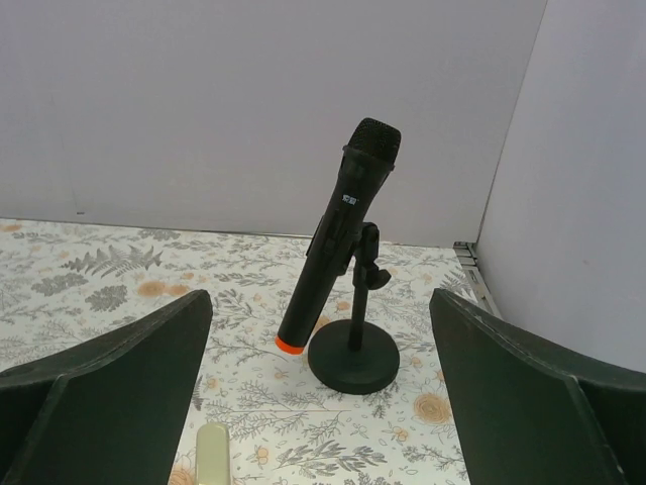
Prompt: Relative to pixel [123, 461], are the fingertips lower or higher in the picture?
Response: higher

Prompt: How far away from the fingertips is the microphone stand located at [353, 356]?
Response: 354 mm

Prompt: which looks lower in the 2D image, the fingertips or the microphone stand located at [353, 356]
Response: the microphone stand located at [353, 356]

